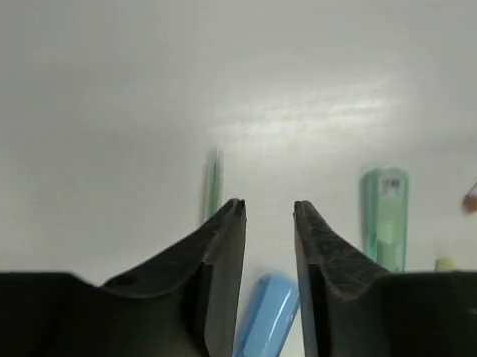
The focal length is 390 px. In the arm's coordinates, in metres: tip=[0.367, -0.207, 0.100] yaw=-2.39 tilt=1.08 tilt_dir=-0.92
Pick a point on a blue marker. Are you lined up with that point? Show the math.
Blue marker: at (261, 329)
Where the gripper would land if it went straight down: (244, 218)
Error right in the picture ~ 0.010 m
Error up in the picture ~ -0.063 m
Picture right, in the arm's axes = (cos(yaw), sin(yaw)) = (cos(-2.39), sin(-2.39)) = (-0.731, -0.683)
Picture up, in the arm's axes = (-sin(yaw), cos(yaw)) = (0.683, -0.731)
Move = error right * picture right + error up * picture up = 0.010 * (-0.731, -0.683) + (-0.063) * (0.683, -0.731) = (-0.050, 0.039) m
Goal = tip + move = (0.367, -0.207) + (-0.050, 0.039) = (0.317, -0.168) m
Distance to move = sqrt((-0.050)**2 + 0.039**2) = 0.063 m
Lined up (within 0.02 m)? 0.063 >= 0.02, so no
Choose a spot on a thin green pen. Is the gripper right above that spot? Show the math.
Thin green pen: at (212, 181)
Where the gripper would land if it went straight down: (244, 218)
Error right in the picture ~ -0.020 m
Error up in the picture ~ 0.023 m
Picture right, in the arm's axes = (cos(yaw), sin(yaw)) = (cos(-2.39), sin(-2.39)) = (-0.731, -0.683)
Picture up, in the arm's axes = (-sin(yaw), cos(yaw)) = (0.683, -0.731)
Move = error right * picture right + error up * picture up = -0.020 * (-0.731, -0.683) + 0.023 * (0.683, -0.731) = (0.030, -0.003) m
Goal = tip + move = (0.367, -0.207) + (0.030, -0.003) = (0.397, -0.210) m
Distance to move = sqrt(0.030**2 + (-0.003)**2) = 0.030 m
Lined up (within 0.02 m)? 0.030 >= 0.02, so no
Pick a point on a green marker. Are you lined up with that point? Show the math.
Green marker: at (384, 229)
Where the gripper would land if it went straight down: (244, 218)
Error right in the picture ~ 0.088 m
Error up in the picture ~ -0.007 m
Picture right, in the arm's axes = (cos(yaw), sin(yaw)) = (cos(-2.39), sin(-2.39)) = (-0.731, -0.683)
Picture up, in the arm's axes = (-sin(yaw), cos(yaw)) = (0.683, -0.731)
Move = error right * picture right + error up * picture up = 0.088 * (-0.731, -0.683) + (-0.007) * (0.683, -0.731) = (-0.069, -0.055) m
Goal = tip + move = (0.367, -0.207) + (-0.069, -0.055) = (0.298, -0.262) m
Distance to move = sqrt((-0.069)**2 + (-0.055)**2) = 0.088 m
Lined up (within 0.02 m)? 0.088 >= 0.02, so no
